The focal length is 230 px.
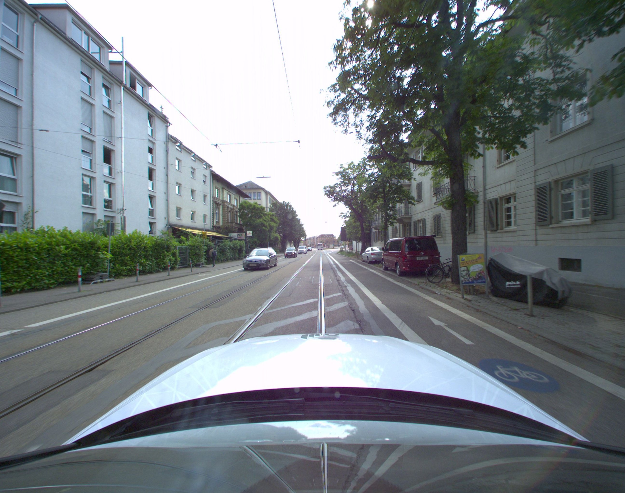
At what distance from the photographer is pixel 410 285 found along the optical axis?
921 cm

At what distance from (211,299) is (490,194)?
47.5ft

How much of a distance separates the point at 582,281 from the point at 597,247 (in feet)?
4.06

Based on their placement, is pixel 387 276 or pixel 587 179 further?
pixel 387 276

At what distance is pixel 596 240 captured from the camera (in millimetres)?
7642

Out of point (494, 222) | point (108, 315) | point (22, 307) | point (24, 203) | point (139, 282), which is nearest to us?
point (108, 315)

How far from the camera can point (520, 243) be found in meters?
10.5

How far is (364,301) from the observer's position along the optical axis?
6397 millimetres

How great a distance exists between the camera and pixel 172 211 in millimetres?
26498

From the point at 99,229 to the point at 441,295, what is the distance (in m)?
22.4

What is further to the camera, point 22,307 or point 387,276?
point 387,276

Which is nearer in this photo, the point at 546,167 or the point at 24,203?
the point at 546,167

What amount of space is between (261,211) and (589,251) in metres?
41.4

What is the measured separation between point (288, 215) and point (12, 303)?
62.3 meters

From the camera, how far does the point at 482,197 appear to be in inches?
522

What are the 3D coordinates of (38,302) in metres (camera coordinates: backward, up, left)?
(-7.14, -1.72, 8.50)

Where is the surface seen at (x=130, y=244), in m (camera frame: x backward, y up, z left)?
(-13.29, 0.03, 10.59)

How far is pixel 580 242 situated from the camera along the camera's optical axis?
8.10 m

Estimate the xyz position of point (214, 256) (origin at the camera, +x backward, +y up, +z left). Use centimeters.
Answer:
(-2103, -99, 916)

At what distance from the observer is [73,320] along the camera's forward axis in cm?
505

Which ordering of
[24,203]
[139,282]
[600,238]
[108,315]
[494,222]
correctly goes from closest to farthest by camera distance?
[108,315] → [600,238] → [139,282] → [494,222] → [24,203]

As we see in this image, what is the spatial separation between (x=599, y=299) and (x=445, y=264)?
4018 mm

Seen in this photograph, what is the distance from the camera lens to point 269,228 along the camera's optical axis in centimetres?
4284
